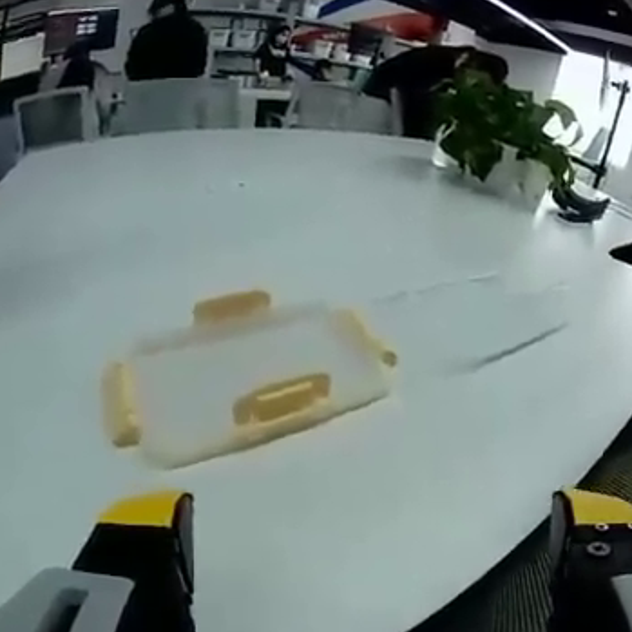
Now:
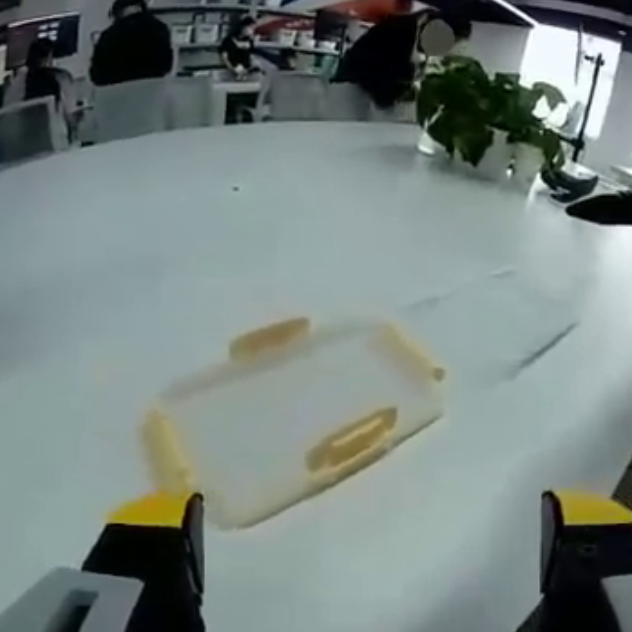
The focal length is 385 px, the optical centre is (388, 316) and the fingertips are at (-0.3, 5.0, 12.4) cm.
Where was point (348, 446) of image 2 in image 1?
[274, 403]
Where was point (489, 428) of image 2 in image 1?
[435, 414]
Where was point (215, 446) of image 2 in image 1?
[163, 396]
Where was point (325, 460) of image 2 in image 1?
[250, 415]
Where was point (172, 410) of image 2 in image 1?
[132, 361]
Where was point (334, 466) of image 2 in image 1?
[260, 422]
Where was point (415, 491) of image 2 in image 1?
[341, 460]
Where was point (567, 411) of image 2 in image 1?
[528, 412]
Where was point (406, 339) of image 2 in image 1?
[364, 324]
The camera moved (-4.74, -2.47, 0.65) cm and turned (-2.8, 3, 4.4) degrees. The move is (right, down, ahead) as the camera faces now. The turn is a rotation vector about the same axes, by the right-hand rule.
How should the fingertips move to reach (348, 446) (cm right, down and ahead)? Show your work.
In image 1: (274, 403)
Lens distortion: small
Corrected for the turn = (274, 403) rotated by (2.8, -3, -4.4) degrees = (259, 394)
Shift in x = 259 - 348 = -89 px
Pixels from centre = 259 - 388 = -129 px
Depth = (focal length * move right - pixels from centre * move ahead) / shift = (385 * (-4.74) - (-129) * 0.65) / (-89) = (-1824.9 - (-83.85)) / (-89) = -1741.05 / (-89) = 19.6 cm
Right of the camera ~ -2.1 cm
Down from the camera ~ 6.9 cm
From the fingertips = (right, down, depth) - fingertips = (-2.1, 6.9, 19.6) - (-0.3, 5.0, 12.4) = (-1.8, 1.9, 7.2) cm
Between the fingers? no
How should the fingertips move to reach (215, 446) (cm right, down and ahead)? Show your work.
In image 1: (163, 396)
Lens distortion: too large to triangulate
Depth ~ 20.1 cm
Right of the camera ~ -10.2 cm
Down from the camera ~ 7.6 cm
From the fingertips = (right, down, depth) - fingertips = (-10.2, 7.6, 20.1) - (-0.3, 5.0, 12.4) = (-9.9, 2.6, 7.7) cm
Between the fingers? no
